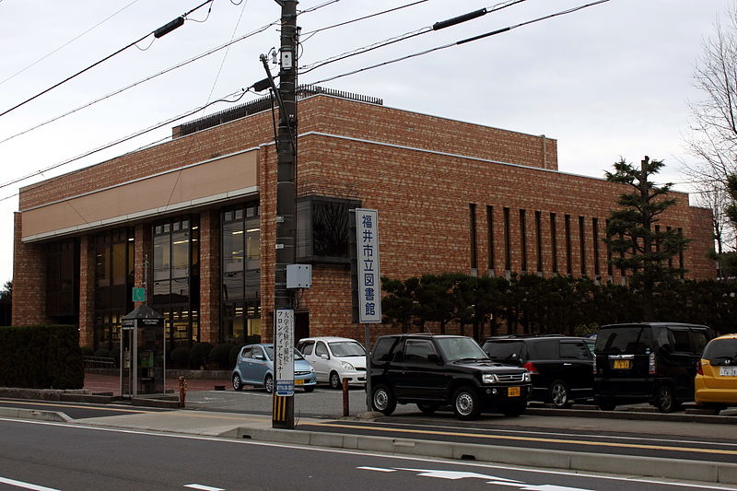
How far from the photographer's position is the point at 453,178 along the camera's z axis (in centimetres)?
3981

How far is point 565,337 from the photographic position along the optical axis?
2031 centimetres

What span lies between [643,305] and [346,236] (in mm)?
15867

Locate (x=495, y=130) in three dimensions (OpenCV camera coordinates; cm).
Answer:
(730, -664, 4809)

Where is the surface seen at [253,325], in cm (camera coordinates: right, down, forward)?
(-538, 376, 3912)

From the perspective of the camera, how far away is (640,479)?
9.82m

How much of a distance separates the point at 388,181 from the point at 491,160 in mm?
8766

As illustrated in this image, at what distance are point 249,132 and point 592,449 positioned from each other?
3343 cm

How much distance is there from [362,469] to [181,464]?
2664 mm

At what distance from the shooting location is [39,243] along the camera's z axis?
180 feet

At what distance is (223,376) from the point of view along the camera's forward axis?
36781 mm

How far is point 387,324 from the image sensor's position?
3622 centimetres

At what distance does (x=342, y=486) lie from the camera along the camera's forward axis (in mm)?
9625

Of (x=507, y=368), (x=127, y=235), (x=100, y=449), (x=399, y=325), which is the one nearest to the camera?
(x=100, y=449)

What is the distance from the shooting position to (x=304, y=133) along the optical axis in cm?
3788

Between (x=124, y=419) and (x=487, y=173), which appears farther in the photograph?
(x=487, y=173)

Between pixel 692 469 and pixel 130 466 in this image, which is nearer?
pixel 692 469

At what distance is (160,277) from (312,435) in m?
32.3

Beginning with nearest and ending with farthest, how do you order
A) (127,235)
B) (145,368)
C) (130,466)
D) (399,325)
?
(130,466) < (145,368) < (399,325) < (127,235)

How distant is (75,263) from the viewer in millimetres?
52531

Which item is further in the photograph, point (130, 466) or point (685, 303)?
point (685, 303)

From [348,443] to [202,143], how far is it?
113ft

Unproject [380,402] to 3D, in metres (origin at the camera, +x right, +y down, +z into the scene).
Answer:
(0.26, 3.55, 18.91)
